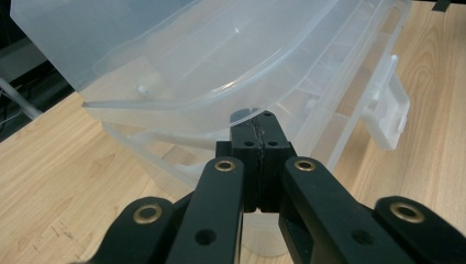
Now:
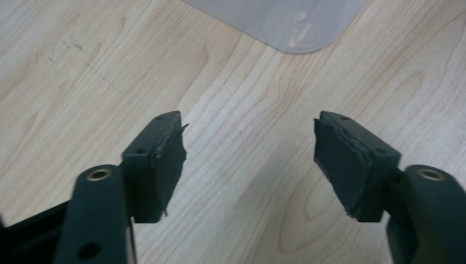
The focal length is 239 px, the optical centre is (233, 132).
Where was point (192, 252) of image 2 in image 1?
out of view
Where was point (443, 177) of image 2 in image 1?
on the gripper
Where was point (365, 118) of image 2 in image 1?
out of view
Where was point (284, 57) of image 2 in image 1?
[257, 259]
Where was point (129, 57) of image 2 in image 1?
hidden
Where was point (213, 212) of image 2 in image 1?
out of view
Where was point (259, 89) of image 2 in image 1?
out of view
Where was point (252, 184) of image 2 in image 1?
out of view
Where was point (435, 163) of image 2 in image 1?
out of view
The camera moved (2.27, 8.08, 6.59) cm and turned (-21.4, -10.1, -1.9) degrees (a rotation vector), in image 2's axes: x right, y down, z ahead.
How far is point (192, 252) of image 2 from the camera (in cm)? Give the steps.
Match in image 1: out of view, so can't triangulate
Depth ≈ 13.5 cm
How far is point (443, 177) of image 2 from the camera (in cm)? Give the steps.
Match in image 1: it moves with the camera, so can't triangulate
Depth ≈ 6.6 cm
